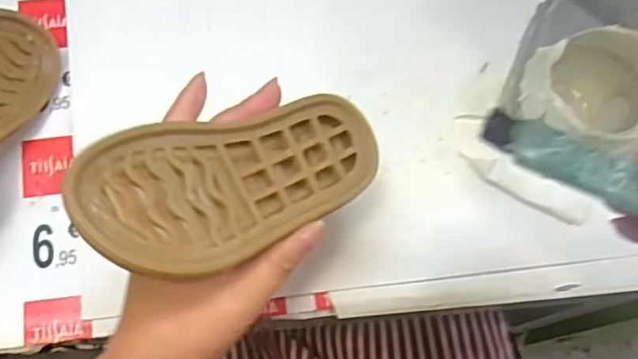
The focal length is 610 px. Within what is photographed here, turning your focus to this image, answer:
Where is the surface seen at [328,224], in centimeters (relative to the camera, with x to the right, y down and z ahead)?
(0.5, 2.7, 37.5)

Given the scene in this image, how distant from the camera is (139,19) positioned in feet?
1.346

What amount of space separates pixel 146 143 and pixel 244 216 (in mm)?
54

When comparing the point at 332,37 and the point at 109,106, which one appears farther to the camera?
the point at 332,37

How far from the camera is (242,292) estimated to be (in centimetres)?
27.0

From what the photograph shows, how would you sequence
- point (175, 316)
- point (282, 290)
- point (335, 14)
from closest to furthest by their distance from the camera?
1. point (175, 316)
2. point (282, 290)
3. point (335, 14)

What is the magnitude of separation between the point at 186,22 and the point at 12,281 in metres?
0.203

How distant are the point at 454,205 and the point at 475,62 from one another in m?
0.107

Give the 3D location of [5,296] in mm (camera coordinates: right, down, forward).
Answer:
(-179, 67, 327)

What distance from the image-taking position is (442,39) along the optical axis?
0.446m

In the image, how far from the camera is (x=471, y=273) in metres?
0.373

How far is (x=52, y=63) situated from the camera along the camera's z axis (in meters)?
0.383

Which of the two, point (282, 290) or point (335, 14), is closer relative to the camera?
point (282, 290)

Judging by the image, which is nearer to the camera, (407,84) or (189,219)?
(189,219)

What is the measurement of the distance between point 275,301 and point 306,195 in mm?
86

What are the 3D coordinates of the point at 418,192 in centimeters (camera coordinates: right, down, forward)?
(6.0, 0.9, 39.4)

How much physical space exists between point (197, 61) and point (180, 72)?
0.045 ft

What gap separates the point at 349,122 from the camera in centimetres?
31.7

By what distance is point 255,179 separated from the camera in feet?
0.953

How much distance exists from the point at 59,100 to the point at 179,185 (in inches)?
6.52

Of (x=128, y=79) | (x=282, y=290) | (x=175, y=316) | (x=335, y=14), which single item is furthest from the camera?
(x=335, y=14)

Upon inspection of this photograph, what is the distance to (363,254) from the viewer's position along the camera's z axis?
0.372 metres

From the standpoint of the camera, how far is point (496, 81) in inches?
17.15
